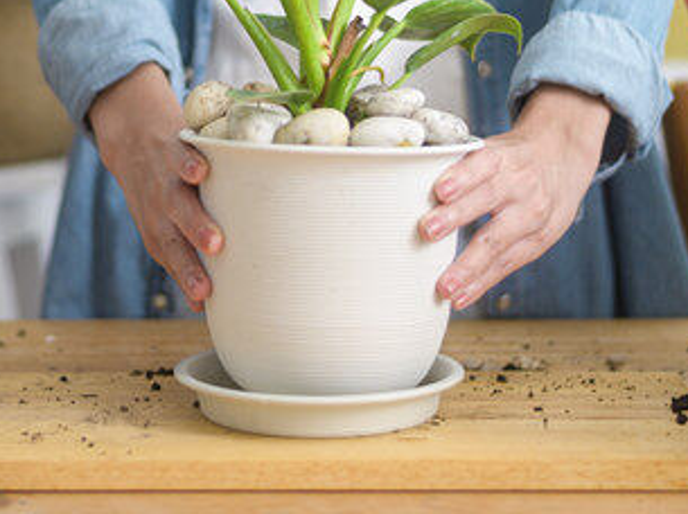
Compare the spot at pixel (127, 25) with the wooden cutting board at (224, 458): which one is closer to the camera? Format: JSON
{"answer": "wooden cutting board at (224, 458)"}
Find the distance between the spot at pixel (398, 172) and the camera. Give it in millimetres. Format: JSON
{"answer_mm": 1206}
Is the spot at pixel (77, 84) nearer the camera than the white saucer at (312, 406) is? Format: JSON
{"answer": false}
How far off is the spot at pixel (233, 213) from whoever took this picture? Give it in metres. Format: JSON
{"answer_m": 1.235}
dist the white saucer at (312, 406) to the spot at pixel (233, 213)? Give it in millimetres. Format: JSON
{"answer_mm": 110}
